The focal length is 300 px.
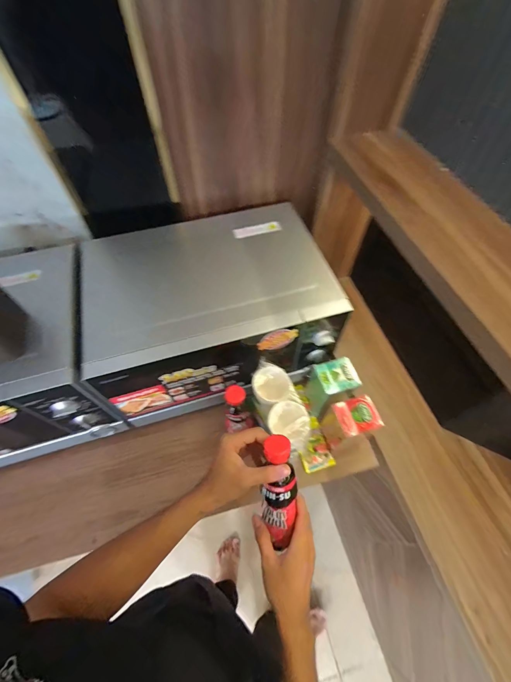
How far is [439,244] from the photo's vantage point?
43.8cm

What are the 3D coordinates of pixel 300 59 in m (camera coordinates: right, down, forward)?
(0.076, -0.476, 0.507)

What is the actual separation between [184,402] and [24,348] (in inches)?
12.17

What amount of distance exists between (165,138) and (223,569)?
4.480ft

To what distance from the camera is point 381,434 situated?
28.25 inches

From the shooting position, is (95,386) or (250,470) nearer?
(250,470)

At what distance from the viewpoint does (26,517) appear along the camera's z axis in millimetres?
616

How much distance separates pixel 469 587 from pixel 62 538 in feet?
2.663

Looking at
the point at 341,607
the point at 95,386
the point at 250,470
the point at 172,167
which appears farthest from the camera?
the point at 341,607

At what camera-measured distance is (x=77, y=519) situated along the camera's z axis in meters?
0.619

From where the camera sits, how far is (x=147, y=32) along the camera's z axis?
432 millimetres

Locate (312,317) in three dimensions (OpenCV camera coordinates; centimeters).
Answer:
(10.4, -4.2, 54.8)

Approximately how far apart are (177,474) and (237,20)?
835 millimetres

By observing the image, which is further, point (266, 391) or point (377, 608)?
point (377, 608)

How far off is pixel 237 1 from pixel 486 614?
1.128m

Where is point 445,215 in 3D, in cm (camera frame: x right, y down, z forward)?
(29.2, -19.3, 45.9)

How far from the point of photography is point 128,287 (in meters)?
0.612

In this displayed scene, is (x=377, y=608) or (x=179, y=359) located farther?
(x=377, y=608)

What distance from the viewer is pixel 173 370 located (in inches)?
21.19

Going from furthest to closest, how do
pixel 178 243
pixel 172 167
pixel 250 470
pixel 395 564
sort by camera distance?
pixel 395 564
pixel 178 243
pixel 172 167
pixel 250 470

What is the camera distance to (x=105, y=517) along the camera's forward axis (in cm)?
63.3

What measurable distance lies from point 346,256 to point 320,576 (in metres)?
1.268

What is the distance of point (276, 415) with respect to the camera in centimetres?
53.0
